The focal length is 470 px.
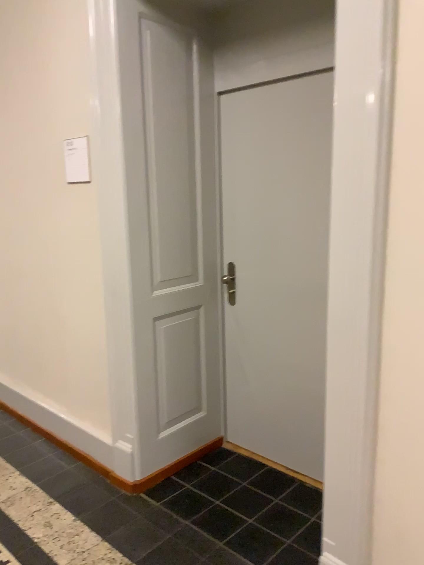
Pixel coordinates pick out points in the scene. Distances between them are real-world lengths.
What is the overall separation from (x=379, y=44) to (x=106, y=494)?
220 cm

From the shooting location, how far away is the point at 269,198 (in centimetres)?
236

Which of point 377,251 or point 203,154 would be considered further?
point 203,154

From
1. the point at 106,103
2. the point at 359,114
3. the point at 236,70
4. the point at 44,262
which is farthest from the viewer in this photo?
the point at 44,262

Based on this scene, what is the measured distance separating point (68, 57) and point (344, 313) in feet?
6.01

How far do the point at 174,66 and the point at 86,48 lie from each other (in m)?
0.42

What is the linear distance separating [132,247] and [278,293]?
782mm

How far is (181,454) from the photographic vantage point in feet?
8.44

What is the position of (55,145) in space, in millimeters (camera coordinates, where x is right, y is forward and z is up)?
(-819, 2463, 687)

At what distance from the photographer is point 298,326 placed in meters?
2.35

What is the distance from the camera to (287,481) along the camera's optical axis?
7.82ft

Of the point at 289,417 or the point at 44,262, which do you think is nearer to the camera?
the point at 289,417

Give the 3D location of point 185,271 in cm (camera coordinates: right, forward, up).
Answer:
(-13, 247, 3)

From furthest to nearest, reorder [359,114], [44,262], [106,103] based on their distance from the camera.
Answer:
[44,262]
[106,103]
[359,114]

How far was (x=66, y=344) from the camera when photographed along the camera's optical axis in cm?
266

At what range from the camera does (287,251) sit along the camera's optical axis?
2330mm

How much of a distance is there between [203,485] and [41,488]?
0.81m

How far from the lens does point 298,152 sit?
7.24 ft

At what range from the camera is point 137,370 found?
2.29m

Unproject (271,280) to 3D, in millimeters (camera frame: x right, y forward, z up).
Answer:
(313, 2422, -21)

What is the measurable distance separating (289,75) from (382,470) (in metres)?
1.69

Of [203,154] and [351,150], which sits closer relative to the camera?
[351,150]

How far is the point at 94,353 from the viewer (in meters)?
2.46
